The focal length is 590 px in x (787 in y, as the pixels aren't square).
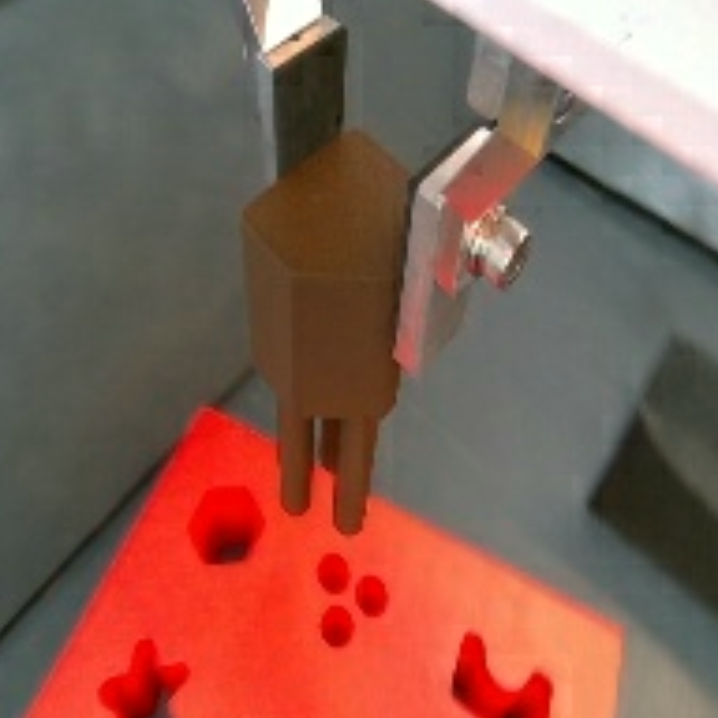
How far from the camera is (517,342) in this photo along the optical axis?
433mm

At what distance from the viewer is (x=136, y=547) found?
281mm

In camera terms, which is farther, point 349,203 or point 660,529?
point 660,529

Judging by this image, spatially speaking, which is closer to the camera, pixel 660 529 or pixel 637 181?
pixel 660 529

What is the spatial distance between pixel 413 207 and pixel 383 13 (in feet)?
1.33

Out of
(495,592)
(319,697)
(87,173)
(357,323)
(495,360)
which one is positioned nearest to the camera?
(357,323)

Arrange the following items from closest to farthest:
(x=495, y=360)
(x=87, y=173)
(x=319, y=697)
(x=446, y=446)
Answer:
(x=319, y=697) < (x=87, y=173) < (x=446, y=446) < (x=495, y=360)

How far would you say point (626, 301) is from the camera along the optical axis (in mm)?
460

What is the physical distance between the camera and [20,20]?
12.34 inches

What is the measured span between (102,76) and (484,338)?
0.927 ft

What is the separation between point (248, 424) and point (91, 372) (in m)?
0.10

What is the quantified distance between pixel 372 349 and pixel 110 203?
10.23 inches

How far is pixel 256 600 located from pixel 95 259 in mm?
178

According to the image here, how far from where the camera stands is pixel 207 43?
382 mm

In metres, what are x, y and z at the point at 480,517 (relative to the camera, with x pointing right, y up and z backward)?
(0.074, -0.073, -0.359)

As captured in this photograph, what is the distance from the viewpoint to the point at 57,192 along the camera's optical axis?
0.32 m

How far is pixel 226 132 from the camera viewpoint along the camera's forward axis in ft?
1.27

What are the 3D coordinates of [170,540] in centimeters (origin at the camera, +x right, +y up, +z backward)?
(-9.4, -6.8, -28.4)

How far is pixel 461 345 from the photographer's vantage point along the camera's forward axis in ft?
1.40

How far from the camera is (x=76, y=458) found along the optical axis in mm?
325

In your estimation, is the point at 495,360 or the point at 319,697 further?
the point at 495,360

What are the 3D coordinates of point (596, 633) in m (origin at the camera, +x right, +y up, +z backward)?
(0.111, -0.096, -0.275)

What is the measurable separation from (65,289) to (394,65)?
0.951 feet
